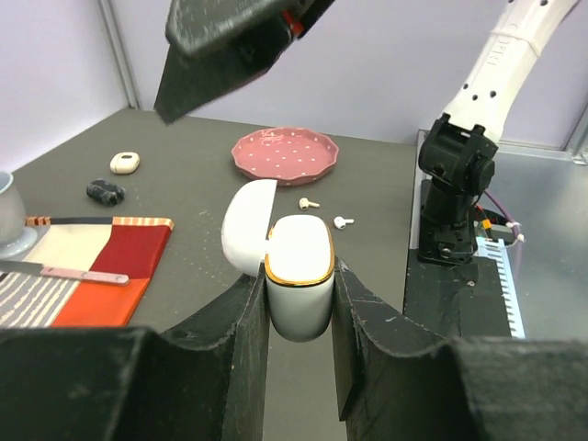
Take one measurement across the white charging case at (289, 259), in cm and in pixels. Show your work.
Actual size: about 5.7 cm
Edge pixels: (241, 189), (329, 318)
Size in pixels = sqrt((329 - 241)^2 + (318 - 189)^2) = 156 px
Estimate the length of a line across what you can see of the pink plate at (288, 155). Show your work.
Actual size: about 19.1 cm
Edge pixels: (233, 156), (336, 156)
Size in pixels = 336 - 233 = 103 px
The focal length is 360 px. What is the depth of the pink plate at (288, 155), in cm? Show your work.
Depth = focal length * actual size / size in pixels = 360 * 19.1 / 103 = 66.8 cm
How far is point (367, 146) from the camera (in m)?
0.731
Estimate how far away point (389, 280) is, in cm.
45.2
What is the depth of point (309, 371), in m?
0.358
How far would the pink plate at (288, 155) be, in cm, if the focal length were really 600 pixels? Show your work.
Depth = focal length * actual size / size in pixels = 600 * 19.1 / 103 = 111.3 cm
